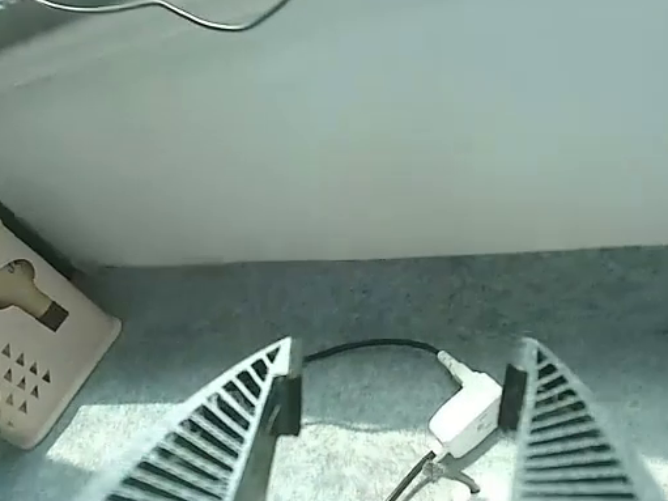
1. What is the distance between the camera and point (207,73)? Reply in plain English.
Point (207,73) has a depth from the camera of 38.2 cm.
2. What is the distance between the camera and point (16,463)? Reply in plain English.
Point (16,463) has a depth from the camera of 52.9 cm.
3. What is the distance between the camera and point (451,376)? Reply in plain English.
Point (451,376) has a depth from the camera of 38.9 cm.
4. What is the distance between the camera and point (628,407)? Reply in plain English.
Point (628,407) has a depth from the camera of 33.0 cm.
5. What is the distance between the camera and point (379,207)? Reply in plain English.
Point (379,207) has a depth from the camera of 43.6 cm.
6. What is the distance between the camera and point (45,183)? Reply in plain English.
Point (45,183) has a depth from the camera of 55.9 cm.
